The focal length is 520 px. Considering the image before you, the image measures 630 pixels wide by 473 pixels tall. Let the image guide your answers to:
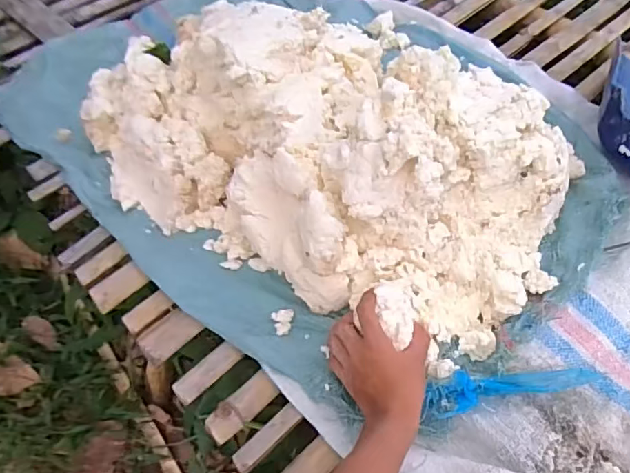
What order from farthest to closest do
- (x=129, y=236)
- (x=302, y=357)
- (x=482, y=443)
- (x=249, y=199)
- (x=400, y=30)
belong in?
1. (x=400, y=30)
2. (x=129, y=236)
3. (x=249, y=199)
4. (x=302, y=357)
5. (x=482, y=443)

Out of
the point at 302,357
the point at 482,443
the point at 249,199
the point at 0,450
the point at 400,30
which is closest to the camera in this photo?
the point at 482,443

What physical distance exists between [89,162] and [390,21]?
605mm

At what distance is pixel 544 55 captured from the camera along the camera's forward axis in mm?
955

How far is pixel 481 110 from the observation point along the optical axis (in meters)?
0.592

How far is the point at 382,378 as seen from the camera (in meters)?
0.541

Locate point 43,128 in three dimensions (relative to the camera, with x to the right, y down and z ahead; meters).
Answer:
(-0.461, -0.182, 0.976)

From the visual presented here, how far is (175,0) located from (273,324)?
79.9 centimetres

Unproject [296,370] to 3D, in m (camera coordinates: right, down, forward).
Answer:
(-0.022, 0.166, 0.640)

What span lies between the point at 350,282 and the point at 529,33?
2.316 ft

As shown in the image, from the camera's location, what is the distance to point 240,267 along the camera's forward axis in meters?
0.750

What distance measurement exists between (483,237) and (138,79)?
0.574 metres

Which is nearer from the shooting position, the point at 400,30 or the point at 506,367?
the point at 506,367

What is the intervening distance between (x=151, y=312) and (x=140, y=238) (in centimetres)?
11.6

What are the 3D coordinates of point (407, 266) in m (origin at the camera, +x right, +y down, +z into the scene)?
(0.113, 0.037, 0.621)

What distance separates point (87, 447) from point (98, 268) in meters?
0.946

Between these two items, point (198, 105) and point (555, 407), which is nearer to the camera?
point (555, 407)

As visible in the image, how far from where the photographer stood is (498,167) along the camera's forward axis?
598mm

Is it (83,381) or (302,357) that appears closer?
(302,357)

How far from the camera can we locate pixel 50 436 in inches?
59.65

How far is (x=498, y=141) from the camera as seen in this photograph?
578 mm

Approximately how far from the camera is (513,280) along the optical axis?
0.618 meters

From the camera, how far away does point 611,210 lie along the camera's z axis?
0.642 meters
